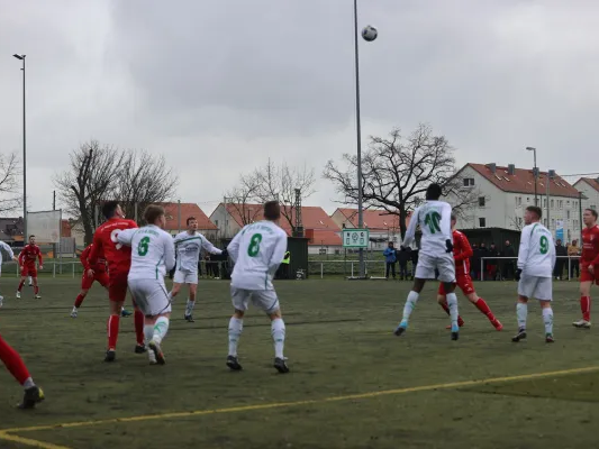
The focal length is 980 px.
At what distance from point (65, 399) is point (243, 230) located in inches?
115

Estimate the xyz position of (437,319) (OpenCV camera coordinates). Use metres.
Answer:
(2.52, 1.73, 17.80)

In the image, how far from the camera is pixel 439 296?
1498cm

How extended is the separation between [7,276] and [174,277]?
4664cm

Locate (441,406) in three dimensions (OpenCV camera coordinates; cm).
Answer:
(112, 145, 776)

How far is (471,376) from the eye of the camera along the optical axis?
9636 millimetres

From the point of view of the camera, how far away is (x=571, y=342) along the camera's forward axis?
42.8ft

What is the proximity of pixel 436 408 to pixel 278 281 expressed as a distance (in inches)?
1465

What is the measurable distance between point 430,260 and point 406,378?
14.5 feet

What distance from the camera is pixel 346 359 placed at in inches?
445

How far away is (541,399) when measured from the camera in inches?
318

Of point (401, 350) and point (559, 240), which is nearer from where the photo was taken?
point (401, 350)

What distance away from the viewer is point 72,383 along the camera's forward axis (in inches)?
377

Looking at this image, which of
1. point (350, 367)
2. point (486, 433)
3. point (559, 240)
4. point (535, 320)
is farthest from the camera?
point (559, 240)

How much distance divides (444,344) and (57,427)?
699 centimetres

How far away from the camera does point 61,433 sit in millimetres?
6817

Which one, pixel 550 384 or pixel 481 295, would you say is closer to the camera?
pixel 550 384

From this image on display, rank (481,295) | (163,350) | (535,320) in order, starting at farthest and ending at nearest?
(481,295), (535,320), (163,350)

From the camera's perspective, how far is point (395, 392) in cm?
865

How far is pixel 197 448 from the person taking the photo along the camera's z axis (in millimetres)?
6254

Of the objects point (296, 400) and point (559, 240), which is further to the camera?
point (559, 240)

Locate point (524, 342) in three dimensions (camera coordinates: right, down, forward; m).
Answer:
(3.00, 1.58, 13.02)

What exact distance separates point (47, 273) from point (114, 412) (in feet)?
200
